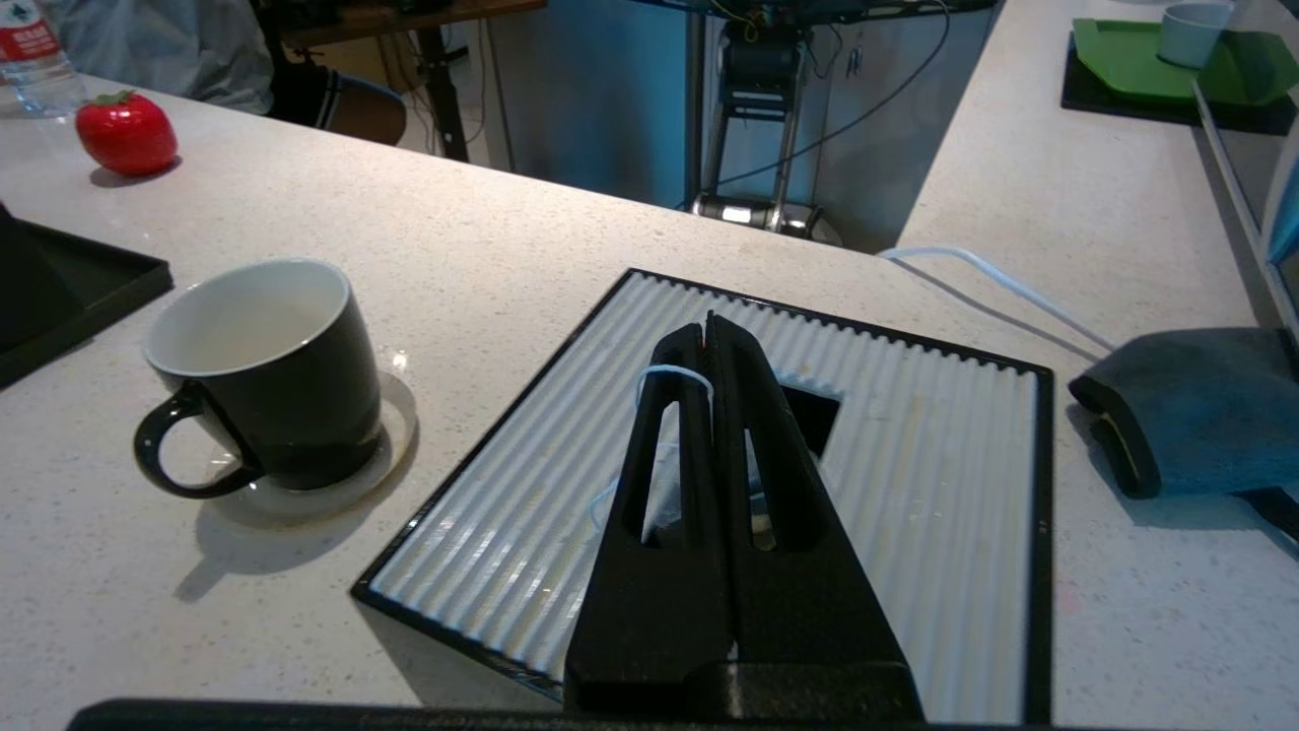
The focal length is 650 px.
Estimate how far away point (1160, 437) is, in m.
0.314
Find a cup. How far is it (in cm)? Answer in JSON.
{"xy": [264, 379], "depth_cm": 28.1}
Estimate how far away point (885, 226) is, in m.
1.598
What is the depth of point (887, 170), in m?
1.515
